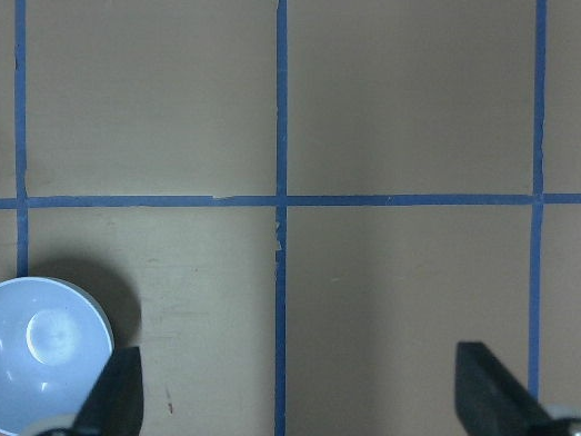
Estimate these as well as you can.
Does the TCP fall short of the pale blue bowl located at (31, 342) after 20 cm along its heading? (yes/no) yes
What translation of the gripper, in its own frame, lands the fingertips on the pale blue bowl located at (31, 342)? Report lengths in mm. 221 mm to the left, then 135 mm down, then 299 mm forward
